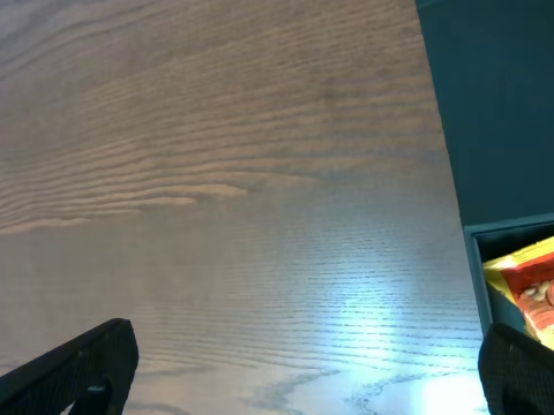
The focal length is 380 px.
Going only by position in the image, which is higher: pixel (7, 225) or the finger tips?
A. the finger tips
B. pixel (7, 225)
B
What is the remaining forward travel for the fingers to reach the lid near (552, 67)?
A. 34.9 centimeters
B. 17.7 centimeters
B
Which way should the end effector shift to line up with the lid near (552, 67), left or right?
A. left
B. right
B
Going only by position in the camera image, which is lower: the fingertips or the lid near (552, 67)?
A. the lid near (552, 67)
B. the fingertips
B
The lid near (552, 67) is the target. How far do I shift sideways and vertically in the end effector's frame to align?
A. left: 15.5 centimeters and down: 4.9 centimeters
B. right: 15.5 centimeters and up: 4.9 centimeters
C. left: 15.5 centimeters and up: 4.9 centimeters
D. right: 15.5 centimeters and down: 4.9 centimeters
B
